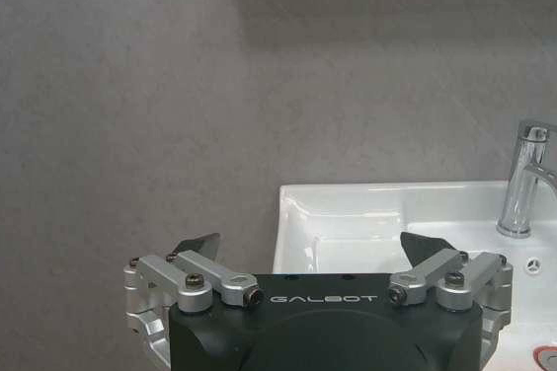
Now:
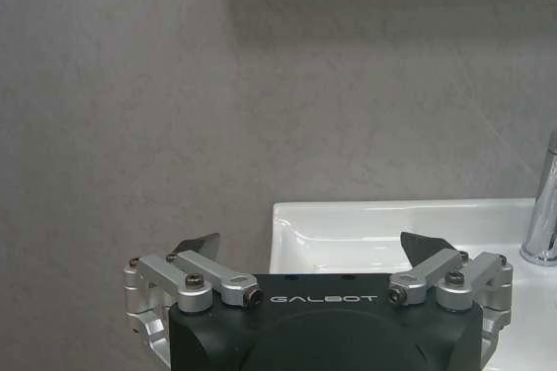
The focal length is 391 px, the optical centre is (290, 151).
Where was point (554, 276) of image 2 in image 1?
[524, 246]
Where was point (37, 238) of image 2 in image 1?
[71, 218]
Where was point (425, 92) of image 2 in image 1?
[412, 87]
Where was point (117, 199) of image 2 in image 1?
[142, 183]
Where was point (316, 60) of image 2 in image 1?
[317, 60]
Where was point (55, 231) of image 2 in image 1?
[88, 211]
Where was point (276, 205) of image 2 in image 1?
[282, 187]
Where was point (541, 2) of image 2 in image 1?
[512, 9]
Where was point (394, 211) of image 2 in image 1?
[386, 192]
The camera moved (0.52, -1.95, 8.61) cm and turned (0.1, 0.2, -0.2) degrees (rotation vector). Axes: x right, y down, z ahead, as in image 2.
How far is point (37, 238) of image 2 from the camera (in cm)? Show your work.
Same point in image 1: (71, 218)
Lens distortion: small
With the camera's turn undone = (71, 218) rotated by (-0.1, -0.2, 0.2) degrees = (69, 218)
Shift in x = 69 - 37 = 32 px
Pixels from centre = 69 - 290 = -221 px
Depth = (focal length * move right - pixels from centre * move ahead) / shift = (391 * 0.52 - (-221) * 8.61) / 32 = (203.32 - (-1902.81)) / 32 = 2106.13 / 32 = 65.8 cm
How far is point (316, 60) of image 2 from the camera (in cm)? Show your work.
Same point in image 1: (317, 60)
Lens distortion: small
With the camera's turn undone = (317, 60) rotated by (-0.1, -0.2, 0.2) degrees = (316, 61)
Shift in y = 61 - 60 = 1 px, too small to triangulate
Depth by eye ≈ 56.4 cm
